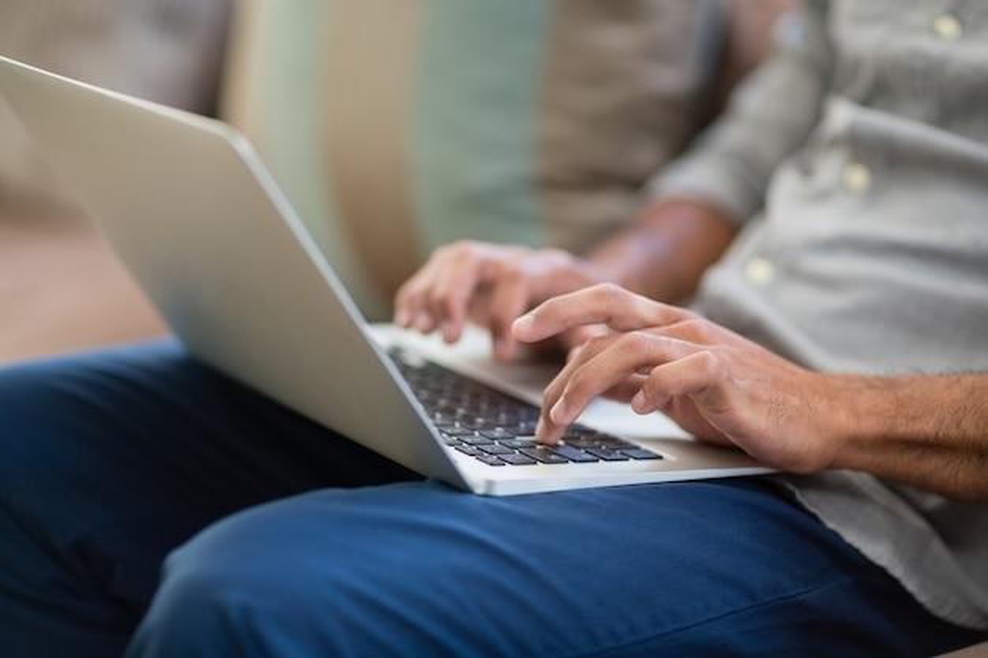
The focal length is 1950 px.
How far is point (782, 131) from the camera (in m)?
1.380
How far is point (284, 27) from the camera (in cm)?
155.1
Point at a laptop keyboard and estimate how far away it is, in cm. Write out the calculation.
Position in the image: (501, 423)
Edge pixels: (390, 351), (658, 458)
Span in pixels = √((658 - 390)² + (458 - 351)²) = 289 px
Physical span ≈ 15.5 cm
Depth = focal length × physical span / span in pixels = 1950 × 15.5 / 289 = 104.6 cm
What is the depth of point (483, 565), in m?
0.905
